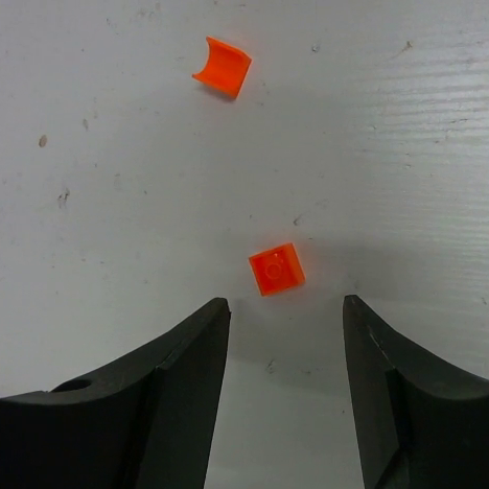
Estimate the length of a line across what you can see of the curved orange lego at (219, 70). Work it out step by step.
True size ≈ 1.6 cm
Edge pixels: (213, 86), (230, 46)
Size in pixels = √((230 - 213)² + (86 - 46)²) = 43 px
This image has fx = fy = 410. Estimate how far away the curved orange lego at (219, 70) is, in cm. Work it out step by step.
Distance from the camera = focal length · true size / size in pixels = 410 · 1.6 / 43 = 15.3 cm
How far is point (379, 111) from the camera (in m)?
0.147
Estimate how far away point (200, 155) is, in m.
0.167
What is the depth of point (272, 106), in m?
0.157
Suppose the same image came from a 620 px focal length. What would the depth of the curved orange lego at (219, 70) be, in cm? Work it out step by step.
Distance from the camera = focal length · true size / size in pixels = 620 · 1.6 / 43 = 23.1 cm
